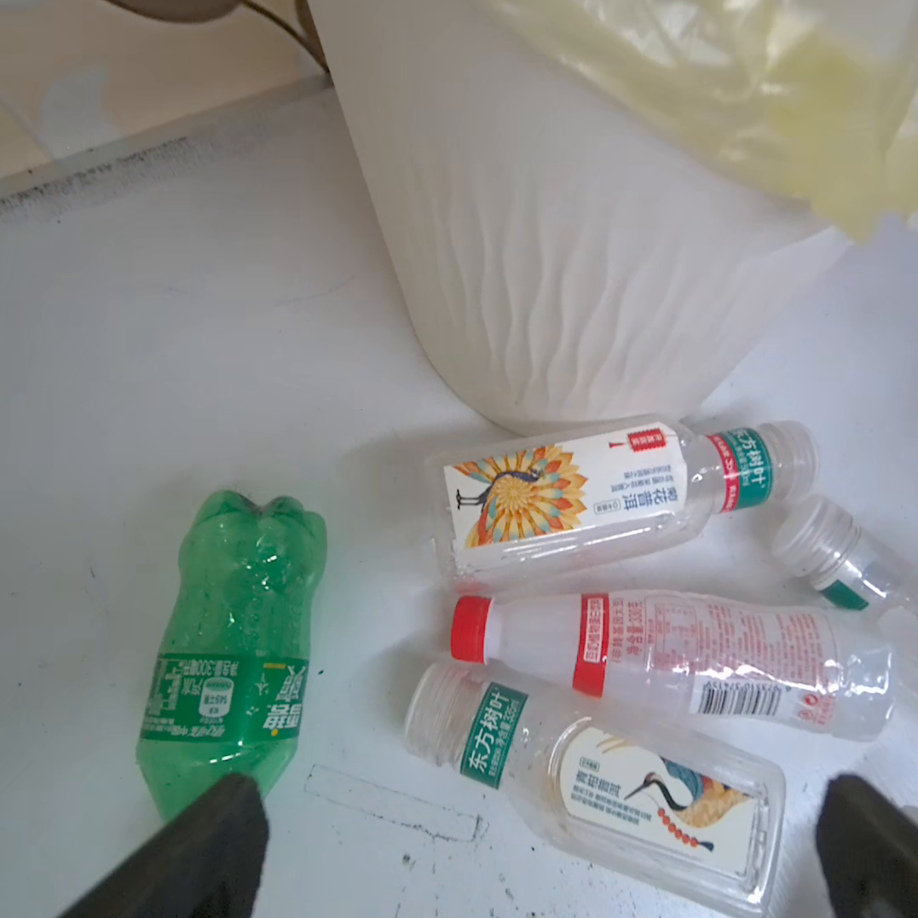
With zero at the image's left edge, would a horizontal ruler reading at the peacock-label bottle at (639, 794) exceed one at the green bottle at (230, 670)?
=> yes
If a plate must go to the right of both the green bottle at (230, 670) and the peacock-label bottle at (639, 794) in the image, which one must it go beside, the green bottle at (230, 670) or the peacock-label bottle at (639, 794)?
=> the peacock-label bottle
